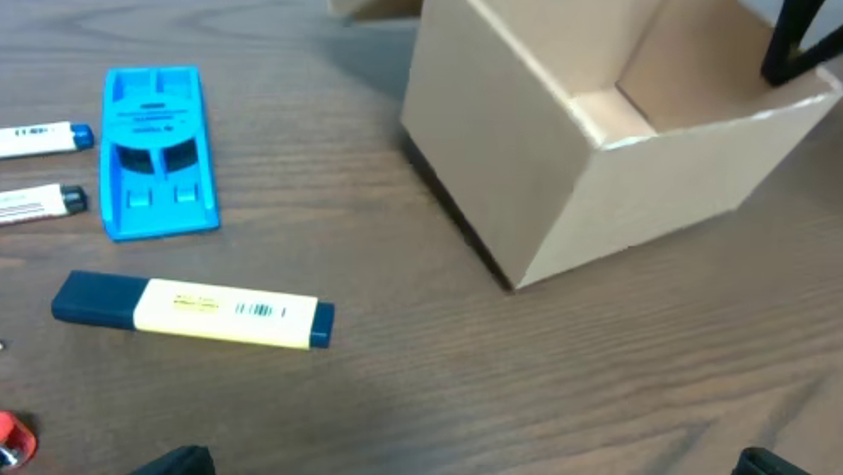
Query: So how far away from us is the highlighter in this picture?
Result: about 23.6 cm
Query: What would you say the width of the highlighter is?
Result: about 2.4 cm
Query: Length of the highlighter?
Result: about 11.5 cm
